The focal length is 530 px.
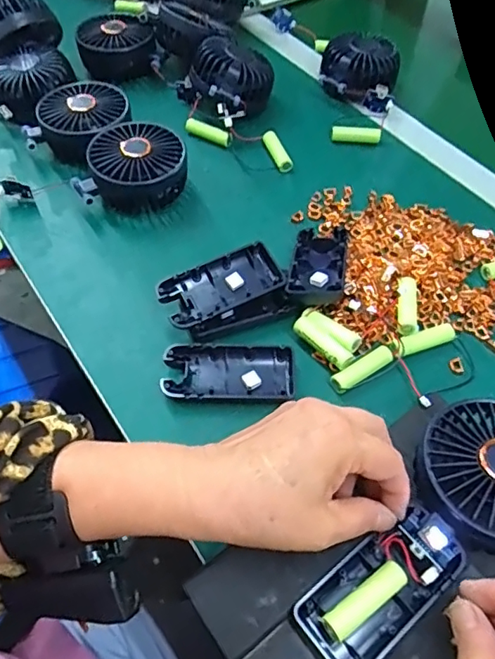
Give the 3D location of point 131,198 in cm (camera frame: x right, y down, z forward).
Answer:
(-10.7, -12.0, 48.6)

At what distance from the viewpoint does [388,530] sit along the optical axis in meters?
0.295

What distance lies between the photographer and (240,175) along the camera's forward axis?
0.517 metres

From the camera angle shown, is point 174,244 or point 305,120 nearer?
point 174,244

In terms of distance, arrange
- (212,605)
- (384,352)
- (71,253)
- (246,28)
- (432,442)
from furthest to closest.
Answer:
1. (246,28)
2. (71,253)
3. (384,352)
4. (432,442)
5. (212,605)

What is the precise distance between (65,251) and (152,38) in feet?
0.970

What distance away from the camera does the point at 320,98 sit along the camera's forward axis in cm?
60.1

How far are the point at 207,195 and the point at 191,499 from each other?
0.330 m

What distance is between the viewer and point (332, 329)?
396 millimetres

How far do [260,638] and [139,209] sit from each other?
363mm

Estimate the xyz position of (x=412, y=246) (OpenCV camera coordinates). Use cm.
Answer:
(14.3, -7.1, 45.9)

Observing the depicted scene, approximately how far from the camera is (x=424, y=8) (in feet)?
3.030

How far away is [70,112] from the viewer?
0.507 meters

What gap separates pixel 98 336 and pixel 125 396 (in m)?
0.059

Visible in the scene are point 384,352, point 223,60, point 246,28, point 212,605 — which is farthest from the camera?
point 246,28

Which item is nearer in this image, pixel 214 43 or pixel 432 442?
pixel 432 442

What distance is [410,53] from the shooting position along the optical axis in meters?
0.970

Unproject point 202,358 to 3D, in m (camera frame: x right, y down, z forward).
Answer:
(-0.033, 0.022, 0.393)

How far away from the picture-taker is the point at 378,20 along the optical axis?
886mm

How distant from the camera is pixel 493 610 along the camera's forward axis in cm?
25.1

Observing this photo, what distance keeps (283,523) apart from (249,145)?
0.410 m

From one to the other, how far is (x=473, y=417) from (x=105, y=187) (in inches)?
14.04

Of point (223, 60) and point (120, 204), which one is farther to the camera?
point (223, 60)
